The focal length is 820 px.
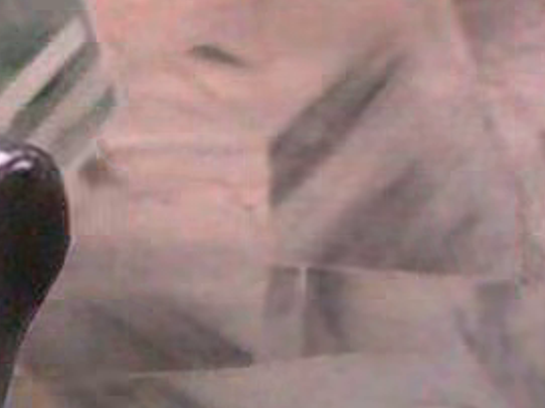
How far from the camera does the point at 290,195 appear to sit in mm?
1088

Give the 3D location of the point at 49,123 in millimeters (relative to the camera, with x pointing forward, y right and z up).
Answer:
(690, -190, 68)

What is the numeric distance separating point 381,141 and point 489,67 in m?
0.227

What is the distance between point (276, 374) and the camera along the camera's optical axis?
3.018 feet

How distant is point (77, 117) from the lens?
0.725 meters

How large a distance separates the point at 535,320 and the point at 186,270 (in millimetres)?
416

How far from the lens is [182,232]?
1.062 m

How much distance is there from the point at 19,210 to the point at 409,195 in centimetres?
100.2

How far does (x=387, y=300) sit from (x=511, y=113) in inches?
14.29

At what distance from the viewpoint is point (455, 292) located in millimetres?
969

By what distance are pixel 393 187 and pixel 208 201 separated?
24.5 cm

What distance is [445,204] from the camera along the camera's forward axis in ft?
3.462

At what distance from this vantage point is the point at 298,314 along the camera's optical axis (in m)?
0.969

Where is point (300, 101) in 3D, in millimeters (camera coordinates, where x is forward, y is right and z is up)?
(1209, 41, 152)

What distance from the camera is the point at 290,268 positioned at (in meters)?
1.012

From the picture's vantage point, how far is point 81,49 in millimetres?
716

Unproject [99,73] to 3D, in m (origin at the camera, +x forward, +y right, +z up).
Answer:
(0.729, -0.156, 0.118)
